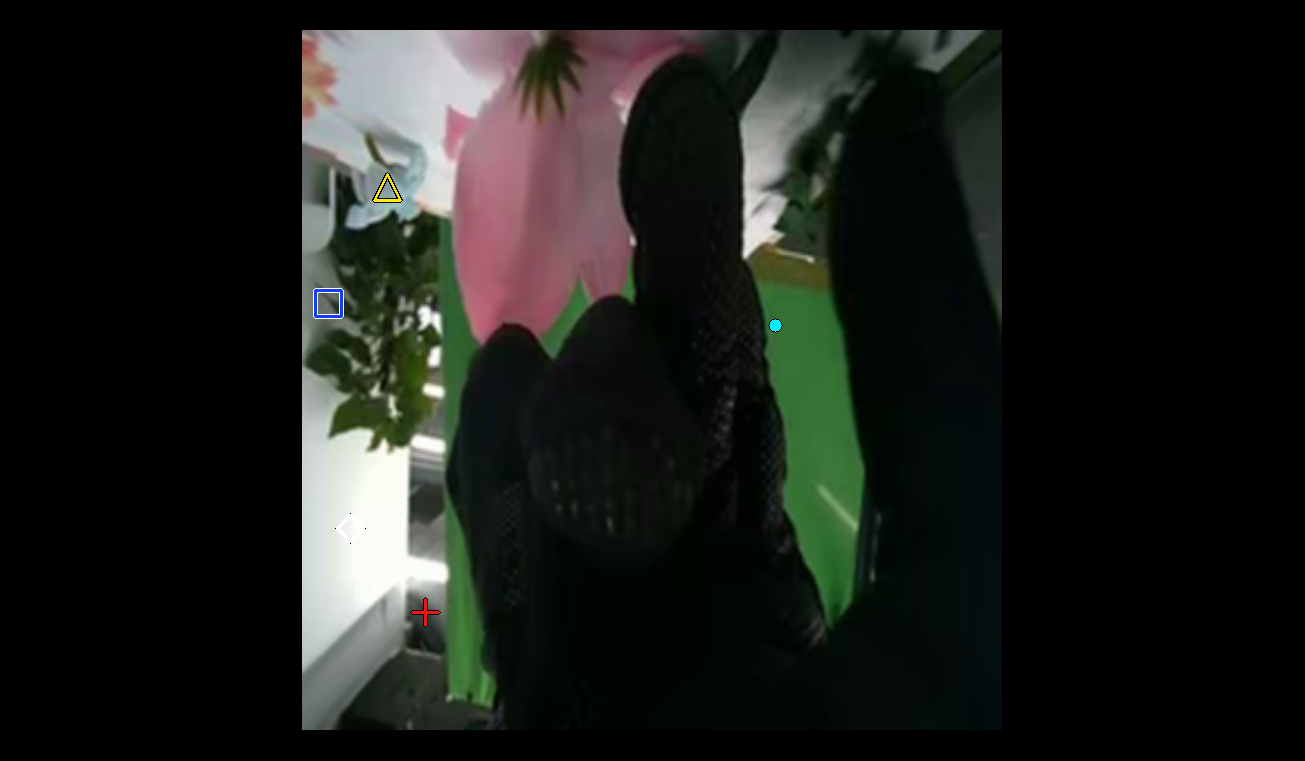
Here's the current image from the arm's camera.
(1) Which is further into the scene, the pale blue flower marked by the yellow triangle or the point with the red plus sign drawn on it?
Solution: point with the red plus sign drawn on it
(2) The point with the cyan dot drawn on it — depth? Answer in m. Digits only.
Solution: 1.20
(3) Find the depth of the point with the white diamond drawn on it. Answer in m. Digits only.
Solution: 2.48
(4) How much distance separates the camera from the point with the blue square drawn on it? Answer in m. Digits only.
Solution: 2.23
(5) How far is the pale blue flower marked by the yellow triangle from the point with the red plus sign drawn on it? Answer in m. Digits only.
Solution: 3.62
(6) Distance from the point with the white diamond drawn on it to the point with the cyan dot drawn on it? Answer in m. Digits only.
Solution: 2.95
